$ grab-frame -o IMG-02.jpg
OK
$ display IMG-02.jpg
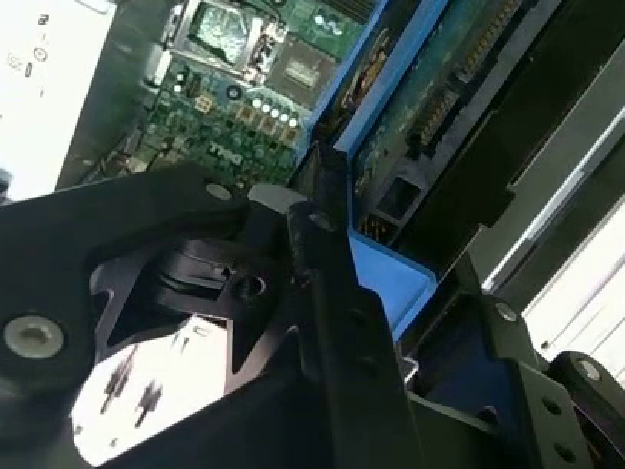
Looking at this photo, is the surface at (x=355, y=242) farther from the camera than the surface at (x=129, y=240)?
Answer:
Yes.
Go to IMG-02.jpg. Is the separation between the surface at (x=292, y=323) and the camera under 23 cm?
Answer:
Yes.
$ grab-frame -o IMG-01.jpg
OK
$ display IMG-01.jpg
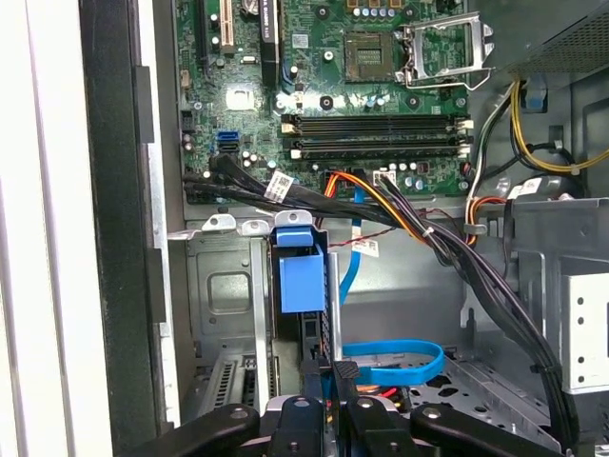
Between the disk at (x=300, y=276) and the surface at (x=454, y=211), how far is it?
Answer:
21.7 cm.
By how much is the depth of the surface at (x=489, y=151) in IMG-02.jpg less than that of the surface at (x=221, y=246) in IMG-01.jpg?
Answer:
19.7 cm.
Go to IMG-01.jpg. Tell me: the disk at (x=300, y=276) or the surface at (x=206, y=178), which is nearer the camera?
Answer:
The disk at (x=300, y=276).
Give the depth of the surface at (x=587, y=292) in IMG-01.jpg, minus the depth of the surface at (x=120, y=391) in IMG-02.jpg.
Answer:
-42.7 cm.
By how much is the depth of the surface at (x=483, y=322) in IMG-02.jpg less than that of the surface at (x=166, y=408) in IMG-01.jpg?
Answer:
4.5 cm.
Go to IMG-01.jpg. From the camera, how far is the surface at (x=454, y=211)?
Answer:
34.0 cm.
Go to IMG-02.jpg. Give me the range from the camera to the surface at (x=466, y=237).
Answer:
13.7 cm.
